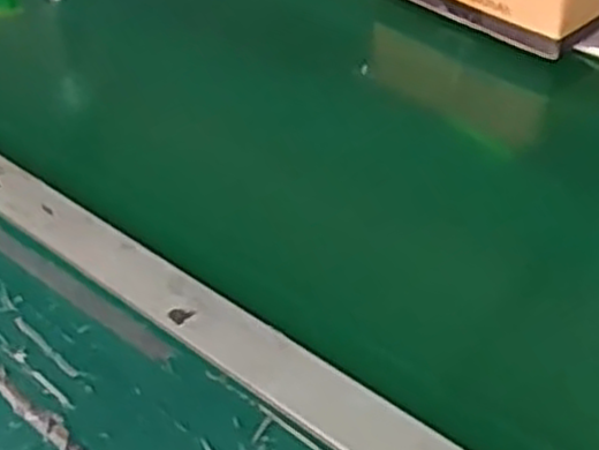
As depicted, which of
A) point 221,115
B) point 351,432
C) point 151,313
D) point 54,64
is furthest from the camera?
point 221,115

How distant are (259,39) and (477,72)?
1.104 ft

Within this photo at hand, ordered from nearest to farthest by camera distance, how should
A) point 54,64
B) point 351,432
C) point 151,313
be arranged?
point 351,432
point 151,313
point 54,64

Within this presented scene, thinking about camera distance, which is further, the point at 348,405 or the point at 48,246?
the point at 48,246

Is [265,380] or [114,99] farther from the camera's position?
[114,99]

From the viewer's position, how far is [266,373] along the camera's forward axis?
1.620 ft

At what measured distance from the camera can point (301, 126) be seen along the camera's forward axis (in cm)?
108.0

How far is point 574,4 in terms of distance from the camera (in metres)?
0.687

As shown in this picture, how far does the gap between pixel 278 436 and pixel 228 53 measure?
0.686 meters

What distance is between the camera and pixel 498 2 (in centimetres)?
72.7

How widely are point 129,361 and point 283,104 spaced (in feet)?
2.042

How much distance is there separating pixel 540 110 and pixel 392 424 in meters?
0.410

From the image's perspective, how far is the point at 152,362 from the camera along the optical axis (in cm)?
49.7

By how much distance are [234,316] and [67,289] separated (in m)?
0.104

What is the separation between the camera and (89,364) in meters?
0.500

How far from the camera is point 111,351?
50.5cm

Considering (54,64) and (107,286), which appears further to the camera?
(54,64)

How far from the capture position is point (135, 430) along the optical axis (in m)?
0.466

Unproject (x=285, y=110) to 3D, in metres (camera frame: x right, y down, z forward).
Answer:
(-0.018, -0.143, 1.076)

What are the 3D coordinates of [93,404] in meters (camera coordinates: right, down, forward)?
(-0.111, 0.096, 0.481)

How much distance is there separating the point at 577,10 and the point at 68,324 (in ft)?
1.527

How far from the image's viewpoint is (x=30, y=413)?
1.567 feet

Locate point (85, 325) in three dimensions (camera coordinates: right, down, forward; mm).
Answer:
(-125, 58, 517)
